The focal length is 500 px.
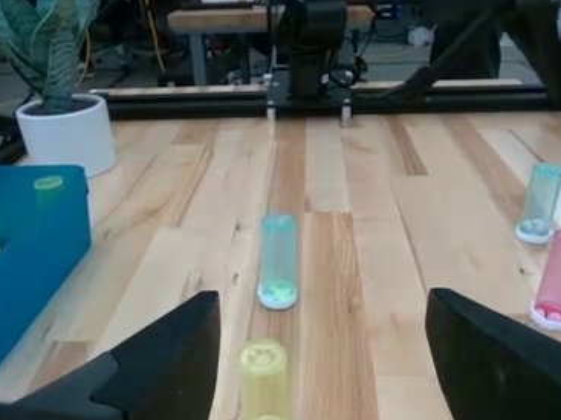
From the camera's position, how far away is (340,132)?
67.8 centimetres

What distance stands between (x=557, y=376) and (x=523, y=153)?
589 millimetres

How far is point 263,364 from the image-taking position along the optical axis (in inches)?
8.56

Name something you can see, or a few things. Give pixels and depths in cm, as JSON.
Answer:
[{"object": "yellow bottle", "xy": [266, 402], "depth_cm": 22.3}]

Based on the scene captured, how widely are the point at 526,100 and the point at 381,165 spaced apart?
12.59 inches

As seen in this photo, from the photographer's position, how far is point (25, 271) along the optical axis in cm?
32.1

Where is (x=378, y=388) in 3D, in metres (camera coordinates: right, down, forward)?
(0.056, 0.103, 0.281)

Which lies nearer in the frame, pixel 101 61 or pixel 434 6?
pixel 434 6

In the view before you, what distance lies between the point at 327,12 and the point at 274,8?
0.280 feet

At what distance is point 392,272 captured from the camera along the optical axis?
15.04 inches

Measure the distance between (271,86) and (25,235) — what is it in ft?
1.711

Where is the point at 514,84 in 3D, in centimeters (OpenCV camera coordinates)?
(36.7, -19.6, 77.7)

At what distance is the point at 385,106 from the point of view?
2.409 feet

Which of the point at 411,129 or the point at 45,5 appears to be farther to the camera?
the point at 411,129

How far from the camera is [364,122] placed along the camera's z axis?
70.9 centimetres

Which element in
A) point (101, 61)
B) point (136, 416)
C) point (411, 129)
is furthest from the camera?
point (101, 61)

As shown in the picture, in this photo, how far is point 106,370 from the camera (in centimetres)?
6.9

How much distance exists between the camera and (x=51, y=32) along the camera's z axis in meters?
0.507
